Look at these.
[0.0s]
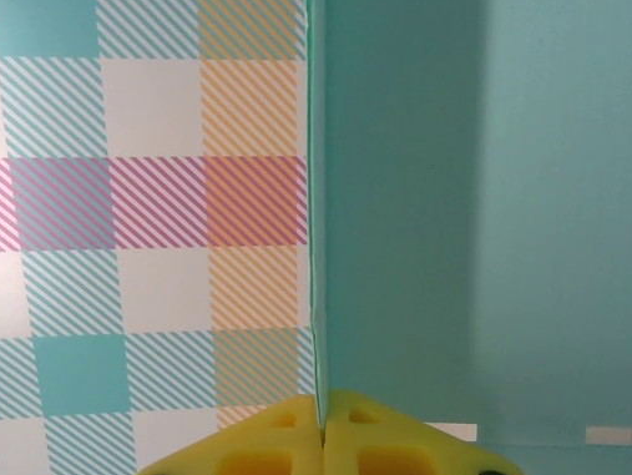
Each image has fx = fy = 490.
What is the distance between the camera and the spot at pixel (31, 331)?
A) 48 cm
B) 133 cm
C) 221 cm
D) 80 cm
A) 48 cm

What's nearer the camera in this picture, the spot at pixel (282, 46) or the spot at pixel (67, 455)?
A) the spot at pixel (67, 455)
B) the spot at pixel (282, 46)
B) the spot at pixel (282, 46)

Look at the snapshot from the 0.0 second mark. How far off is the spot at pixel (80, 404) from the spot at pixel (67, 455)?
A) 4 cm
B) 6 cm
B) 6 cm

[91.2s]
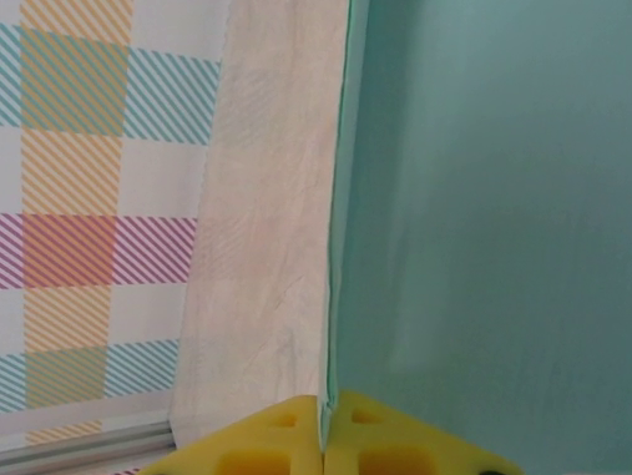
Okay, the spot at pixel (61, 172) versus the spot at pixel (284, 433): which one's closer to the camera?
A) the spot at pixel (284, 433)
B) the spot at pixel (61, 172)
A) the spot at pixel (284, 433)

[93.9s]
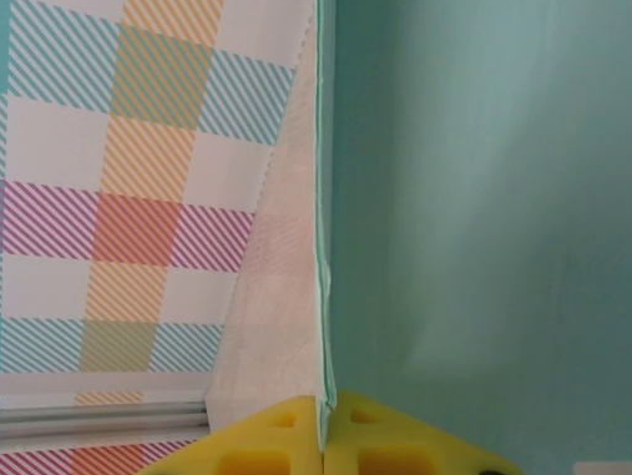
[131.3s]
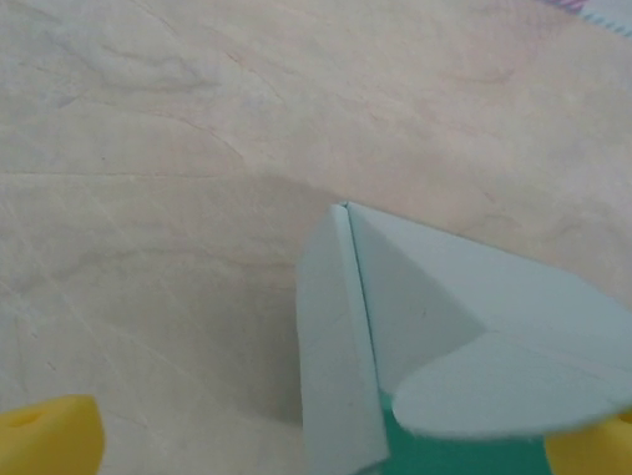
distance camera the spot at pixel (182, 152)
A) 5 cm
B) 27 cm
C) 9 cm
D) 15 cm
B) 27 cm

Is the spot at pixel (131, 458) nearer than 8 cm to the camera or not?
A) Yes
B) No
B) No

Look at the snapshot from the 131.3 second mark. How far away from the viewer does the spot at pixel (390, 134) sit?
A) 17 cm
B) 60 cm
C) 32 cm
C) 32 cm

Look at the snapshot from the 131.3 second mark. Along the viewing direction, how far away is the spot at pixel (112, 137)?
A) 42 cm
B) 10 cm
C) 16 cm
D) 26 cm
D) 26 cm

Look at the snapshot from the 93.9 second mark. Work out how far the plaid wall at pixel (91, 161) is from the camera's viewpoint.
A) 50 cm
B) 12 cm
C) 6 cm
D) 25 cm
A) 50 cm

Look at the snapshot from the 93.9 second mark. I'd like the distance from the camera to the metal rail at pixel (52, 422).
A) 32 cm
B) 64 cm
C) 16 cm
B) 64 cm

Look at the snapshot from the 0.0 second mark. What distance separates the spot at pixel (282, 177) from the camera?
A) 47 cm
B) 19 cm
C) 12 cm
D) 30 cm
A) 47 cm

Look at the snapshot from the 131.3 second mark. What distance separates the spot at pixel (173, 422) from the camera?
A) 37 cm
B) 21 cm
B) 21 cm

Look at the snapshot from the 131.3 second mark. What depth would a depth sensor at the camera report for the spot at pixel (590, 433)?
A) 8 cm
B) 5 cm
A) 8 cm

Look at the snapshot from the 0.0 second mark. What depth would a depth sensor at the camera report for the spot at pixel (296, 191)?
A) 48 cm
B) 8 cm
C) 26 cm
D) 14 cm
A) 48 cm

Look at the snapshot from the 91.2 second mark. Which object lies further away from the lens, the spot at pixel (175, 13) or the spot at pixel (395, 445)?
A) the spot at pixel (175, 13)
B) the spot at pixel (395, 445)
A) the spot at pixel (175, 13)

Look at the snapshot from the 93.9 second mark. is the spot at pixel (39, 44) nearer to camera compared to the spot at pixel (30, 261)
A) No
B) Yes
B) Yes

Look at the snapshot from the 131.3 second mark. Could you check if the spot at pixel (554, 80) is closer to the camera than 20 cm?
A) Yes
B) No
B) No

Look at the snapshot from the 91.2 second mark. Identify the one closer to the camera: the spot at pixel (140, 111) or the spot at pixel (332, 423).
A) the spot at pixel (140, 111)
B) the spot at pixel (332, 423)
B) the spot at pixel (332, 423)

